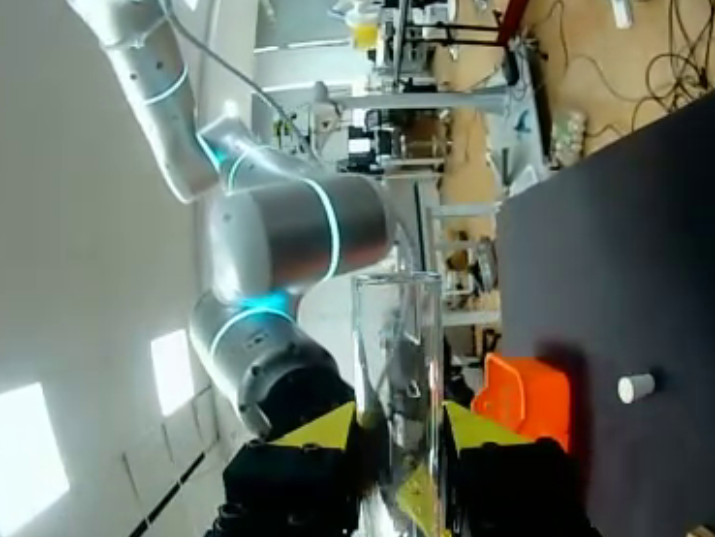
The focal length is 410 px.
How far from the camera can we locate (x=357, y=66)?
5.387 meters

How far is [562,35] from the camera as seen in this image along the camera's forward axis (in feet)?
5.142

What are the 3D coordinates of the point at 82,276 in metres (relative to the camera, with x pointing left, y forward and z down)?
(1.621, 2.023, 0.060)

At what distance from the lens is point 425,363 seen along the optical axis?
99mm

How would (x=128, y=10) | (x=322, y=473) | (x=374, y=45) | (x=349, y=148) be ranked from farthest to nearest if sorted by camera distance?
(x=349, y=148) → (x=374, y=45) → (x=128, y=10) → (x=322, y=473)

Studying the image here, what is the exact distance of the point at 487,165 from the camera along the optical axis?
10.195 ft

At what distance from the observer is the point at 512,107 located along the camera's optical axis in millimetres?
2102

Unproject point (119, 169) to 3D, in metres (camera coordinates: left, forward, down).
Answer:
(1.654, 2.431, -0.653)

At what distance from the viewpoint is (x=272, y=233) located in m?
0.326

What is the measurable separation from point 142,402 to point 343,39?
5.229 m

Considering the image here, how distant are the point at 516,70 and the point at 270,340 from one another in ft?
7.352

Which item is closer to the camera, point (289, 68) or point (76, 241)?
point (76, 241)

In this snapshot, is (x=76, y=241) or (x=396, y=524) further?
(x=76, y=241)

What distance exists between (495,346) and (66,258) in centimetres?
302.2

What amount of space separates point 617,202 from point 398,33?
2229mm

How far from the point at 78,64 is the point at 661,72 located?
288.5 centimetres

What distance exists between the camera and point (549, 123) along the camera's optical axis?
1863 mm

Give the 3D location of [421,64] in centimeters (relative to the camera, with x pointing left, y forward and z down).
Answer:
(-78.2, 480.2, -262.4)

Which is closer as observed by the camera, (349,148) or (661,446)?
(661,446)

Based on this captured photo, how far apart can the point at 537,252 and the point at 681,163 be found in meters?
0.297

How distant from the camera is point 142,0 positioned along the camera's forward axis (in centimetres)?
35.6

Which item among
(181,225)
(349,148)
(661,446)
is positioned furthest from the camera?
(349,148)

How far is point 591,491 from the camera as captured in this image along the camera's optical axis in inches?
13.86
